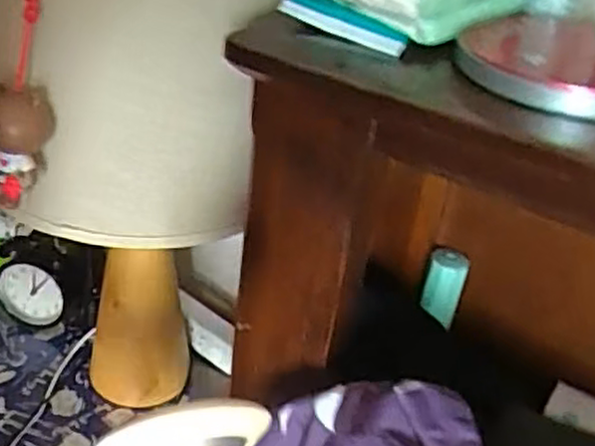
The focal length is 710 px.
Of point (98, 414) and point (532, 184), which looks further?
point (98, 414)

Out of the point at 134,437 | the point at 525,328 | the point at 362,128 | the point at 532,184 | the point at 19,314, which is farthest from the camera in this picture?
the point at 19,314

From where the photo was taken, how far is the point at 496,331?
668 mm

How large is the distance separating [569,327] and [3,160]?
1.581 feet

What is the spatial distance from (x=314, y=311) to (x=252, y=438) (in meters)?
0.213

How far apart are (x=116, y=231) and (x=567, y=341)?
395 millimetres

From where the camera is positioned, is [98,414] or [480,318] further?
[98,414]

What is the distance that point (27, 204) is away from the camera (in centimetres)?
55.4

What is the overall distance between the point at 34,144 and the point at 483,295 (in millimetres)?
410

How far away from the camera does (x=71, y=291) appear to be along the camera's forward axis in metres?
0.912

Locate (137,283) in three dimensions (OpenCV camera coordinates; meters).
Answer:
(-0.160, 0.060, 0.701)

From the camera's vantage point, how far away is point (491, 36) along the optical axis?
1.705ft

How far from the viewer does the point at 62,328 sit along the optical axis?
0.860 metres

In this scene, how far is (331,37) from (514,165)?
0.158m

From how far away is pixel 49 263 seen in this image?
0.822m

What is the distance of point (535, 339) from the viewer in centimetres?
65.1

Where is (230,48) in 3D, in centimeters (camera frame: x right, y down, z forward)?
(-4.2, -10.9, 44.6)

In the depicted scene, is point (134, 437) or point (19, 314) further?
point (19, 314)

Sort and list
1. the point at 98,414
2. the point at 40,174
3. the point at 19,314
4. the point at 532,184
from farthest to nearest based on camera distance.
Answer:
the point at 19,314, the point at 98,414, the point at 40,174, the point at 532,184

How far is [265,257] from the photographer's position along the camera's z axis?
0.569 metres

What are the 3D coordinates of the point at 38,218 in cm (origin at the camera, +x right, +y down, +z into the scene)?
(-20.7, -0.4, 55.6)

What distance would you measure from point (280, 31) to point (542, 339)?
1.180 feet

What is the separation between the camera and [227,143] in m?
0.553
